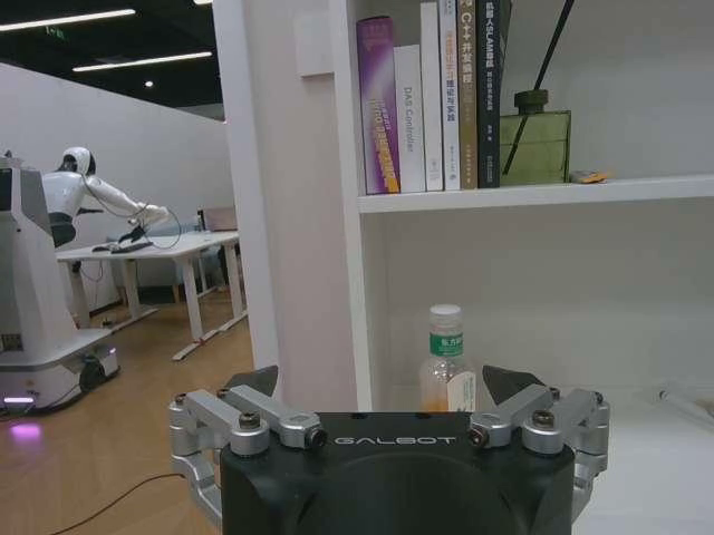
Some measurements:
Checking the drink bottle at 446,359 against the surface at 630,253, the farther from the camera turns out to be the surface at 630,253.
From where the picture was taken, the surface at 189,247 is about 10.4 feet away.
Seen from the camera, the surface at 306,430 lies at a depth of 0.4 feet.
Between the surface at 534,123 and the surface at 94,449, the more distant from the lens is the surface at 94,449.
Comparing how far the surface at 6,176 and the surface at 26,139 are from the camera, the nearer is the surface at 6,176.
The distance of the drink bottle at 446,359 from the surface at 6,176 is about 8.3 feet.
